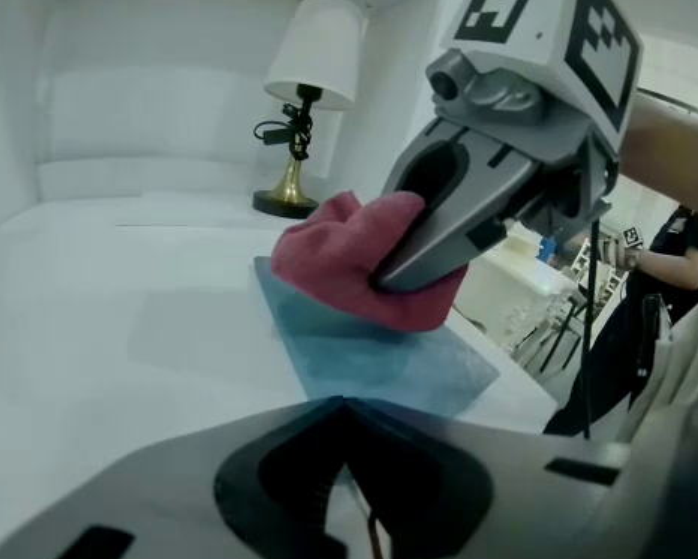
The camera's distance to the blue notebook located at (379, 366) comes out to 147 millimeters.
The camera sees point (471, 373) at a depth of 161 millimeters.
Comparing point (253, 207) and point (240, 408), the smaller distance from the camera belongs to point (240, 408).
